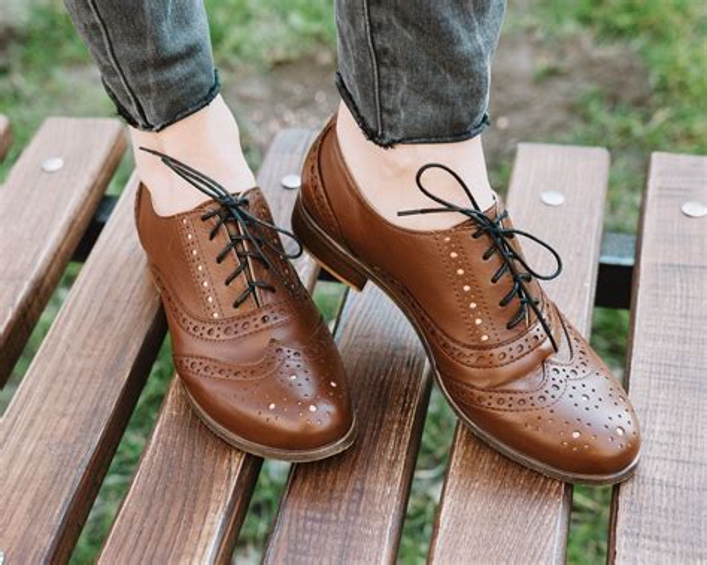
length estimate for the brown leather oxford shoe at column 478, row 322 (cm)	23
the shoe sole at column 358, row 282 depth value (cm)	89
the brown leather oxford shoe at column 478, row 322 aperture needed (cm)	9
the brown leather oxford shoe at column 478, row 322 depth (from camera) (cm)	82
